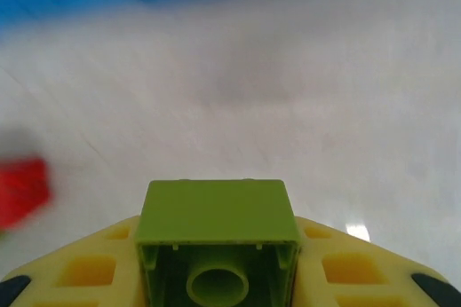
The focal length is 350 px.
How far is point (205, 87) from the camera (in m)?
0.20
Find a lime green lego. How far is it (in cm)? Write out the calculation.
Location: (218, 242)
Edge pixels: (137, 248), (298, 248)
Size in the image = 298 - 137 = 161 px
Physical size ~ 3.1 cm
Depth = focal length * physical size / size in the image = 350 * 3.1 / 161 = 6.7 cm
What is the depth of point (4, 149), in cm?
21.4
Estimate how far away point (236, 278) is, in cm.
7.5
